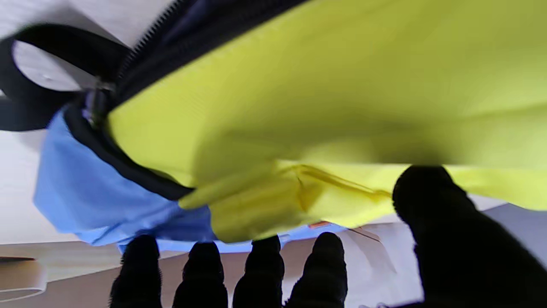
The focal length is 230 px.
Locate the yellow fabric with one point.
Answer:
(342, 107)

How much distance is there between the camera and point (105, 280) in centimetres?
43.4

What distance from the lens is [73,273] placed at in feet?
1.37

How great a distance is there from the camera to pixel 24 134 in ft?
0.49

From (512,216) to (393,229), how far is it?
0.41 meters

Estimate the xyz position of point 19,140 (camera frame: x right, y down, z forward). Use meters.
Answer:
(-0.164, -0.008, 0.155)

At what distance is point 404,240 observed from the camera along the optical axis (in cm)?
83.1

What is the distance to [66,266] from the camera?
402mm

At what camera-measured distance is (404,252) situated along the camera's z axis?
2.591ft

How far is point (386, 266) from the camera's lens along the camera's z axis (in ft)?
2.28

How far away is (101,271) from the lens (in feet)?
1.44

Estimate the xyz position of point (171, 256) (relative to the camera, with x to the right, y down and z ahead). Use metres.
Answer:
(-0.194, 0.219, 0.492)

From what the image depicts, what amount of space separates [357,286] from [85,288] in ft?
1.92
